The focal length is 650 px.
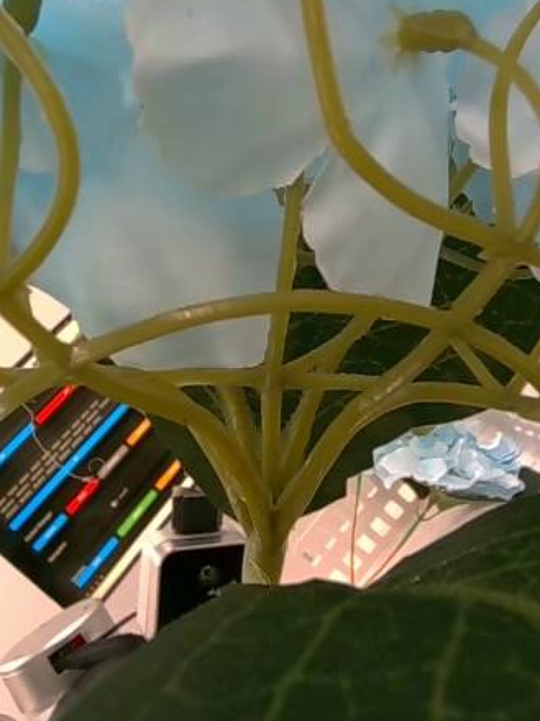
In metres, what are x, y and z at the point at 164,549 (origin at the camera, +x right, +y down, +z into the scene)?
(-0.039, 0.070, 0.244)

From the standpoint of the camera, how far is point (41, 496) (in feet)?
6.00

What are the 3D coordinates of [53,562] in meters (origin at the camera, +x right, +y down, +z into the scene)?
(-0.602, 0.559, 1.805)

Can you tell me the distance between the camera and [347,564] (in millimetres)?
752

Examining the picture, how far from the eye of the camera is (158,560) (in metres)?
0.24

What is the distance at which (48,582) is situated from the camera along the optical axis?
1792 mm

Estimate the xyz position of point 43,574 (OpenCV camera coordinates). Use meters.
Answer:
(-0.625, 0.587, 1.793)

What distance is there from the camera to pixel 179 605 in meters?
0.24

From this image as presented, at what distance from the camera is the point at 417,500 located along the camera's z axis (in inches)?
29.72

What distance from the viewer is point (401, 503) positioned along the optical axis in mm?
758

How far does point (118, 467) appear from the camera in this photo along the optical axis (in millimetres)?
1910

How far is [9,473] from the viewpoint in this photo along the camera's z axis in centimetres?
181.3
